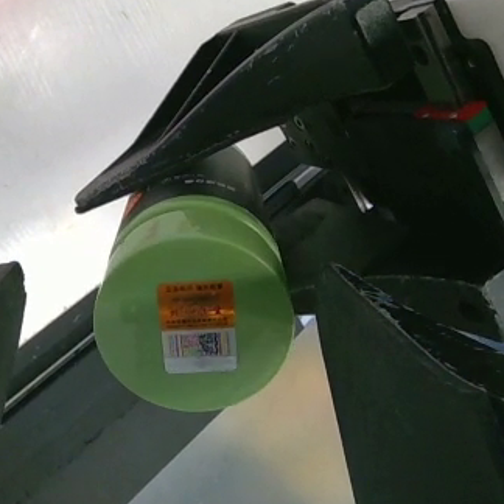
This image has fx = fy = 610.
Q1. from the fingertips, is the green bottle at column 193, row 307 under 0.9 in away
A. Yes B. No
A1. A. Yes

